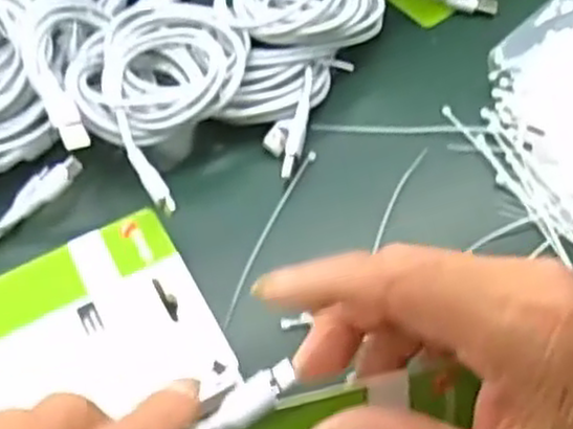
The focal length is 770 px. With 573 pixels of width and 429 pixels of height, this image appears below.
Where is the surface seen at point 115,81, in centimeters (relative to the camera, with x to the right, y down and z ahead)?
(-9.3, -7.3, 42.2)

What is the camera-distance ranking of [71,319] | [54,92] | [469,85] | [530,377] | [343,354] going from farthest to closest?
[469,85] > [54,92] > [71,319] > [343,354] > [530,377]

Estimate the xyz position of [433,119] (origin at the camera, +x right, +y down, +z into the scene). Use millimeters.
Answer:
(85, -55, 443)

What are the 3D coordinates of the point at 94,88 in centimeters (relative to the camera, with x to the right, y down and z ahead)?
(-10.4, -6.9, 42.0)

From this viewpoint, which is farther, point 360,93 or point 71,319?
point 360,93

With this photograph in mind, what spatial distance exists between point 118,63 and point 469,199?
0.679ft

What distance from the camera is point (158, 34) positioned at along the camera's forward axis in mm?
442

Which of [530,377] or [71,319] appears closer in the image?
[530,377]

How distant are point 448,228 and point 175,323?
150mm

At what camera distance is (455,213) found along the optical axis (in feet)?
1.34

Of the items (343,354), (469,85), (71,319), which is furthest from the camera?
(469,85)

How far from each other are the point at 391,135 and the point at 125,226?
0.518 feet

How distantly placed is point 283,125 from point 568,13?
0.18 metres

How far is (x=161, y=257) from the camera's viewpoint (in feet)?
1.22

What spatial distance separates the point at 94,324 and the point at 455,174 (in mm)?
204

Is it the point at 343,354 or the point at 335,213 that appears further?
the point at 335,213

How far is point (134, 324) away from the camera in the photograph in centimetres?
35.9

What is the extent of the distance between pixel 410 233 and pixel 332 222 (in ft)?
0.14

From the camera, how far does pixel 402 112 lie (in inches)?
17.59

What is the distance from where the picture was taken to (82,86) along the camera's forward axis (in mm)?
417

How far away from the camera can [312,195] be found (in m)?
0.42

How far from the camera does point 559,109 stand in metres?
0.42

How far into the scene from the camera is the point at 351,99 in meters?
0.45
